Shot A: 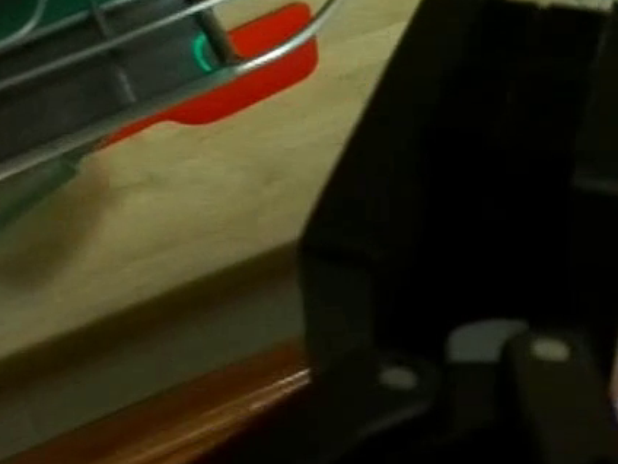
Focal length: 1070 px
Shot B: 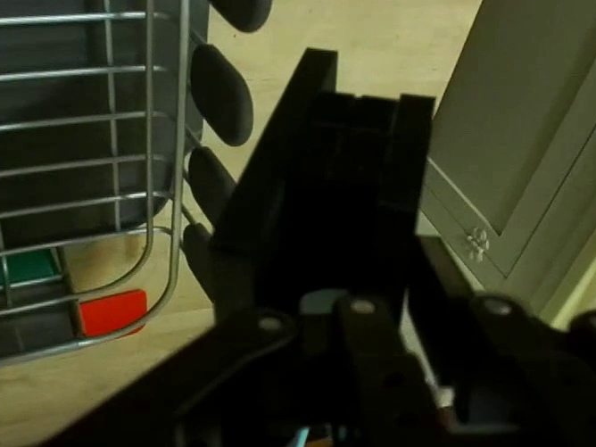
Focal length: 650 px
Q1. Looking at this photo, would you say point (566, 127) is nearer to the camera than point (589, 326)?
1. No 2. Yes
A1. 1

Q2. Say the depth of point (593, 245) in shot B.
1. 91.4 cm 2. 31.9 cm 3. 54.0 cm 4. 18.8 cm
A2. 1

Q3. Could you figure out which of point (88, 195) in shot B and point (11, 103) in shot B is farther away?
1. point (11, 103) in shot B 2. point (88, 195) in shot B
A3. 2

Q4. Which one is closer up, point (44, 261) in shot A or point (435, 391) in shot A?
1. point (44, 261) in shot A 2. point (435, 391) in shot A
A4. 2

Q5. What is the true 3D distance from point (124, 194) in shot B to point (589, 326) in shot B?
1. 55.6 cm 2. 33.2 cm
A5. 2

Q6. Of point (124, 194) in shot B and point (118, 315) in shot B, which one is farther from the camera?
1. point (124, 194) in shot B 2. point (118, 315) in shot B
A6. 2

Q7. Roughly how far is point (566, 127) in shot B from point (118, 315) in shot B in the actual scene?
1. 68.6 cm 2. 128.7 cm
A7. 1

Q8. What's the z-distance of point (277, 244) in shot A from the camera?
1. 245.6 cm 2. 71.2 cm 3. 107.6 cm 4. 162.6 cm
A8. 2

